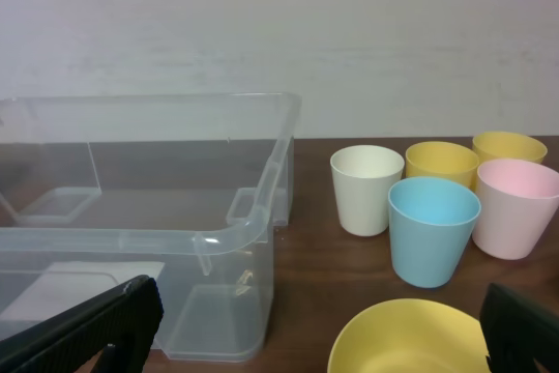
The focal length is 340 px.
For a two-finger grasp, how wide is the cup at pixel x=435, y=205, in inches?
2.5 inches

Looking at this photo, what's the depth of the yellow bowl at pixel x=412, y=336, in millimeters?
248 millimeters

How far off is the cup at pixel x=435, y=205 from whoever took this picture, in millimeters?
321 millimeters

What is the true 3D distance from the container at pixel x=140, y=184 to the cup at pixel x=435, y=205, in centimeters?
38.4 centimeters

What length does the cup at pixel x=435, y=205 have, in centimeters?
9.9 centimeters

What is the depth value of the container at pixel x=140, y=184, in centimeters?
46.2 centimeters

